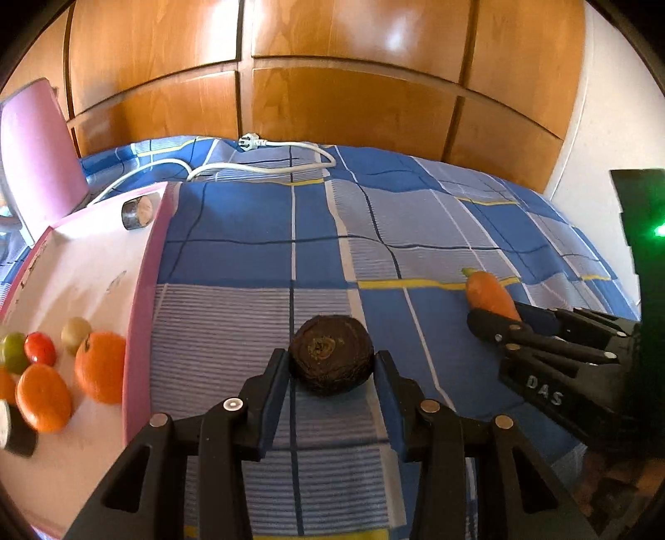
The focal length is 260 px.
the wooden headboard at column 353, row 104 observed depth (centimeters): 34.6
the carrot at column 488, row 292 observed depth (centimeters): 15.5
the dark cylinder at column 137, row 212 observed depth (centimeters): 18.2
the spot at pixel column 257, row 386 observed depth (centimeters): 8.7
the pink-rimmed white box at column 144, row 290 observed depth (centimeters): 12.6
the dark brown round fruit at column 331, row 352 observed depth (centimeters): 11.3
